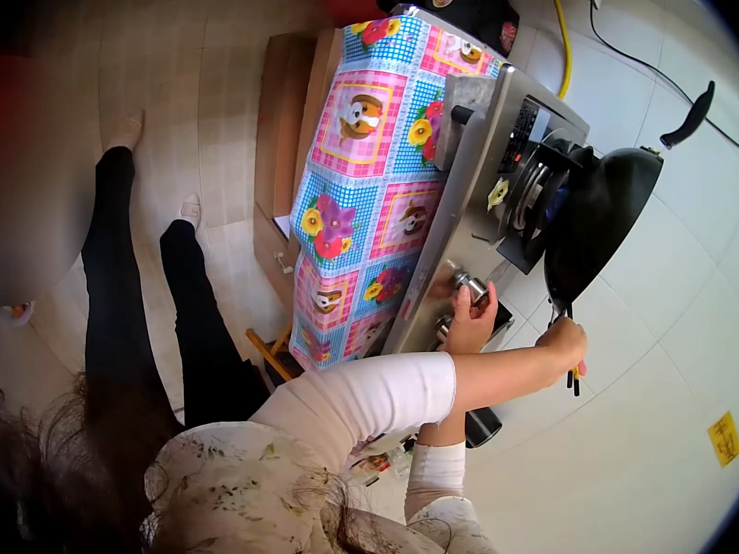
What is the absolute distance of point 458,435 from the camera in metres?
0.355

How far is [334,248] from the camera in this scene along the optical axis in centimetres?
40.0

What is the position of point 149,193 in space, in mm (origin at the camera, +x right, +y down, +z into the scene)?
(-653, -251, 637)

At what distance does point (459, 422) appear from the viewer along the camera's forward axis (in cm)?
36.1

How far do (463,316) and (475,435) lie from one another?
0.700 m

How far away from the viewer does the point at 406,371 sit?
8.50 inches

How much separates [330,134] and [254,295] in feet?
3.297

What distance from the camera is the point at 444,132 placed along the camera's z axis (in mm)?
346

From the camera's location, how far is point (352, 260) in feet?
1.432

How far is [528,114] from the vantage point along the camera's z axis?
253 millimetres

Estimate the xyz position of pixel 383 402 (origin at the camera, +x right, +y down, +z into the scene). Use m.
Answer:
(0.012, 0.097, 0.205)

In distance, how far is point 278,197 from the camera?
0.725 metres

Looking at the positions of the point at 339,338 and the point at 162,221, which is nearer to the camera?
the point at 339,338

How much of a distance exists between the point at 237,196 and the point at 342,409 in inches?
34.14

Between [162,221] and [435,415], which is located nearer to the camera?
[435,415]

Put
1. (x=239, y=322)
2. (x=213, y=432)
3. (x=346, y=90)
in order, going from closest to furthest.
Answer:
(x=213, y=432), (x=346, y=90), (x=239, y=322)

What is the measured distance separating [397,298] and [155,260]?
810 millimetres

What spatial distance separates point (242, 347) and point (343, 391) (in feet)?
4.346

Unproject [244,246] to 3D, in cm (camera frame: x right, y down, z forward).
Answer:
(-46.6, -11.4, 99.0)

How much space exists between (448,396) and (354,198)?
0.849ft

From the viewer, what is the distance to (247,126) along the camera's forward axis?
0.712 meters

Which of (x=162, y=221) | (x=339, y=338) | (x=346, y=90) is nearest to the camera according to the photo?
(x=346, y=90)

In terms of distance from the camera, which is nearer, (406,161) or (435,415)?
(435,415)
